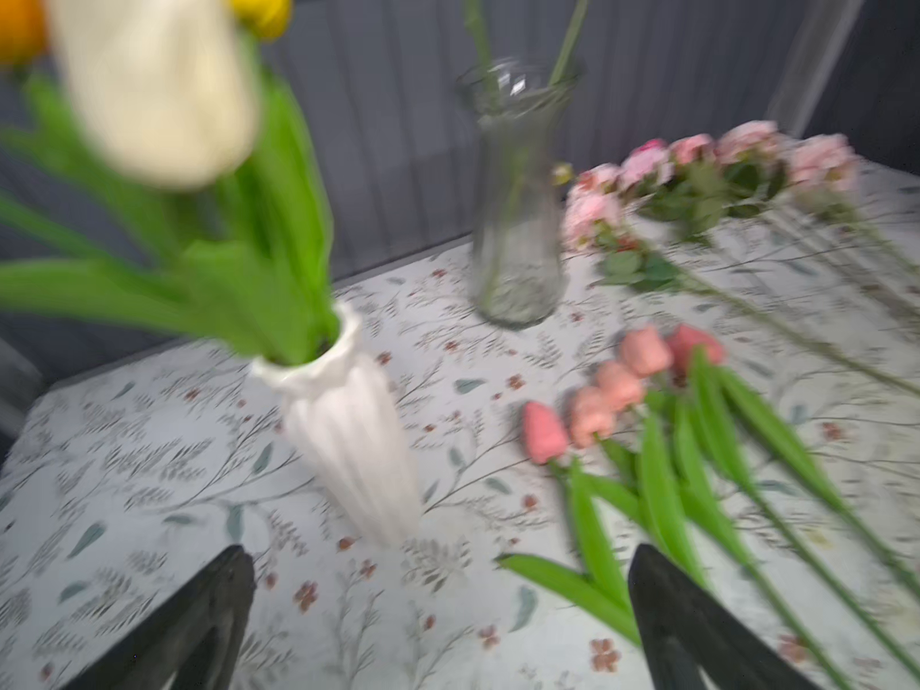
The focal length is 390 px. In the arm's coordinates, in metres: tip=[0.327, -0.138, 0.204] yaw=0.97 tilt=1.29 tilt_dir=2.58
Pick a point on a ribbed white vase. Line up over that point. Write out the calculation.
Ribbed white vase: at (342, 425)
Spot straight below the gripper: (486, 689)
Error right in the picture ≈ -0.053 m
Error up in the picture ≈ 0.078 m
Picture right, in the arm's axes = (cos(yaw), sin(yaw)) = (cos(0.97), sin(0.97)) = (0.565, 0.825)
Picture up, in the arm's axes = (-sin(yaw), cos(yaw)) = (-0.825, 0.565)
Move = error right * picture right + error up * picture up = -0.053 * (0.565, 0.825) + 0.078 * (-0.825, 0.565) = (-0.094, 0.000) m
Target = tip + move = (0.327, -0.138) + (-0.094, 0.000) = (0.233, -0.138) m
Length of the move = sqrt((-0.094)^2 + 0.000^2) = 0.094 m
Lined up to begin with (within 0.02 m)? 0.094 >= 0.02, so no
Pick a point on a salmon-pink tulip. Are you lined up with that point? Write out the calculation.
Salmon-pink tulip: at (545, 434)
Spot straight below the gripper: (486, 689)
Error right in the picture ≈ 0.061 m
Error up in the picture ≈ 0.139 m
Picture right, in the arm's axes = (cos(yaw), sin(yaw)) = (cos(0.97), sin(0.97)) = (0.565, 0.825)
Picture up, in the arm's axes = (-sin(yaw), cos(yaw)) = (-0.825, 0.565)
Move = error right * picture right + error up * picture up = 0.061 * (0.565, 0.825) + 0.139 * (-0.825, 0.565) = (-0.080, 0.129) m
Target = tip + move = (0.327, -0.138) + (-0.080, 0.129) = (0.247, -0.009) m
Length of the move = sqrt((-0.080)^2 + 0.129^2) = 0.152 m
Lined up (within 0.02 m)? 0.152 >= 0.02, so no
